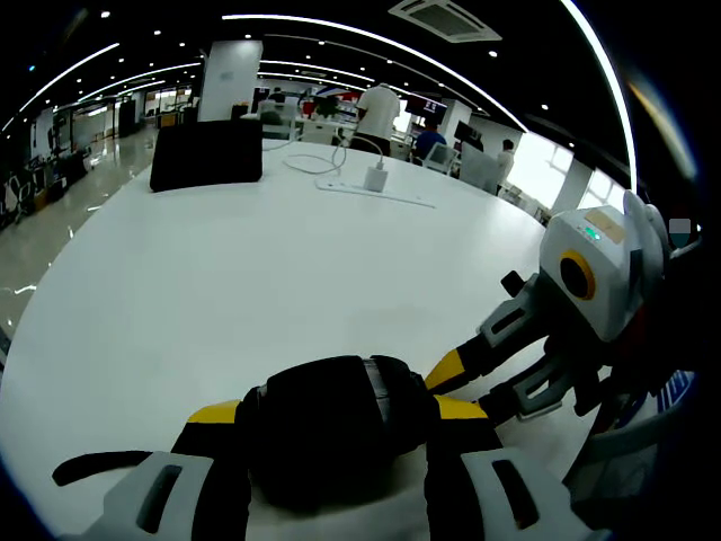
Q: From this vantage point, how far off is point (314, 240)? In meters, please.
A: Around 0.288 m.
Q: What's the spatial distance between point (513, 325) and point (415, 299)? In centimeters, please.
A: Close to 12.3 cm.
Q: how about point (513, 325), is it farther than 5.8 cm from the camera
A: yep
